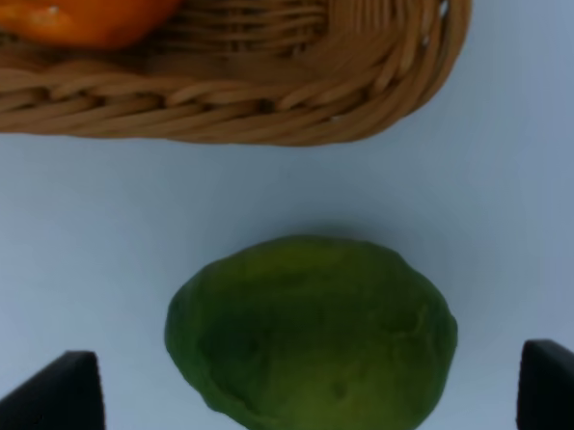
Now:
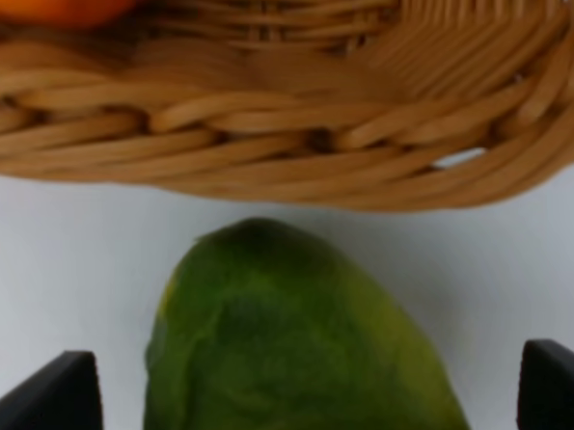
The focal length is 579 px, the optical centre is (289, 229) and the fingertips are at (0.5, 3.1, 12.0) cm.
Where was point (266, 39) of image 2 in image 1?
[237, 50]
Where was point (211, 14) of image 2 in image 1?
[200, 35]
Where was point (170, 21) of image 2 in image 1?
[172, 42]
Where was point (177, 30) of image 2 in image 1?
[176, 47]
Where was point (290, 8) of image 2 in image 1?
[253, 28]
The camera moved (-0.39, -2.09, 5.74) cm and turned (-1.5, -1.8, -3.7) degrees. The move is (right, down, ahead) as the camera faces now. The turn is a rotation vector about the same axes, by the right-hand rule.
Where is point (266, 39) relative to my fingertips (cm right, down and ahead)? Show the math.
In image 1: (237, 50)
Lens distortion: small
Without the rotation = (237, 50) rotated by (1.5, 1.8, 3.7) degrees = (267, 31)
Shift in y = 31 − 39 = -8 px, too small to triangulate
Depth by eye ≈ 13.4 cm
Right of the camera = (x − centre x) × depth / focal length = (266 − 289) × 13.4 / 579 = -0.5 cm
Down from the camera = (y − centre y) × depth / focal length = (39 − 229) × 13.4 / 579 = -4.4 cm
From the fingertips = (right, down, depth) − fingertips = (-0.5, -4.4, 13.4) − (0.5, 3.1, 12.0) = (-1.0, -7.5, 1.4) cm
Is that point where the fingertips would close? no
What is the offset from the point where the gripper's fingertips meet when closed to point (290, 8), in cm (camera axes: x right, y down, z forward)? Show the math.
In image 1: (253, 28)
Lens distortion: small
Without the rotation = (253, 28) rotated by (1.5, 1.8, 3.7) degrees = (285, 10)
Shift in x = 285 − 290 = -5 px, too small to triangulate
Depth by eye ≈ 13.3 cm
Right of the camera = (x − centre x) × depth / focal length = (290 − 289) × 13.3 / 579 = 0.0 cm
Down from the camera = (y − centre y) × depth / focal length = (8 − 229) × 13.3 / 579 = -5.1 cm
From the fingertips = (right, down, depth) − fingertips = (0.0, -5.1, 13.3) − (0.5, 3.1, 12.0) = (-0.5, -8.2, 1.3) cm
Is that point where the fingertips would close? no
